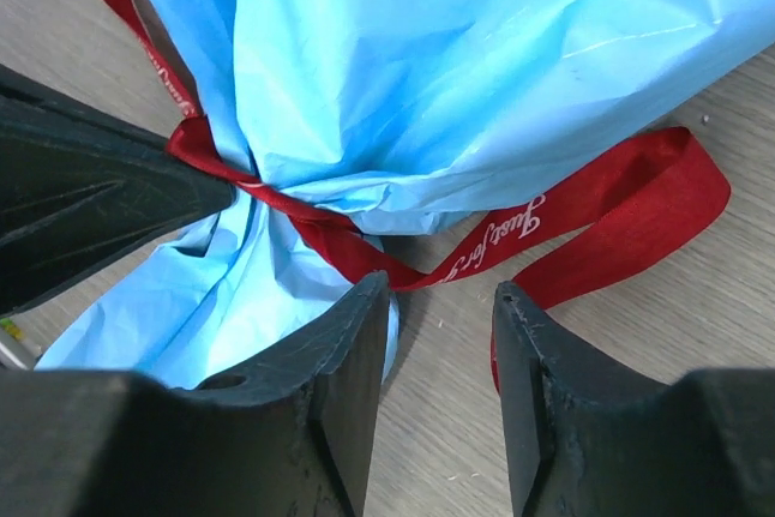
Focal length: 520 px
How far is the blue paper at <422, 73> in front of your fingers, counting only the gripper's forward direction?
5.1 cm
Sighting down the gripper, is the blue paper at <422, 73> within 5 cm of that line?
yes
